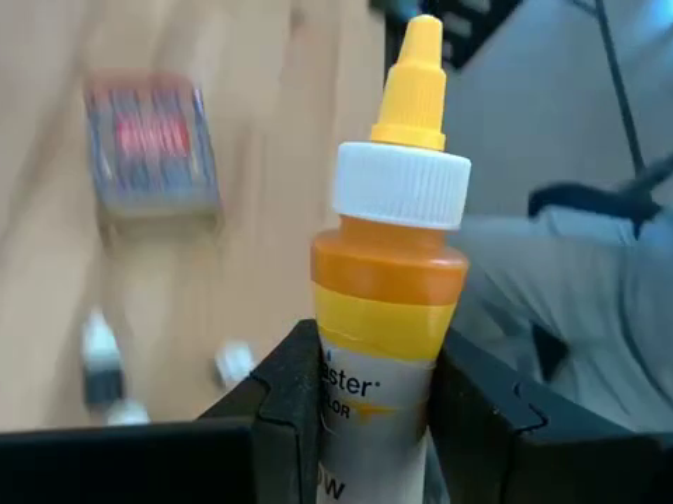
**If you measured from the camera, would point [290, 247] or point [466, 178] be closer?**
Pretty sure it's point [466, 178].

**If you measured from the camera, would point [218, 88] or point [597, 206] be closer?**
Pretty sure it's point [218, 88].

**If you measured from the camera, would point [396, 298] or point [638, 108] be closer?**
Pretty sure it's point [396, 298].

**Along the viewing direction, how far away is point [655, 49]?**
It's 279.0 centimetres away.

**What is the distance between point [218, 88] and point [466, 178], measured point to point?**
It comes to 29.0 centimetres.

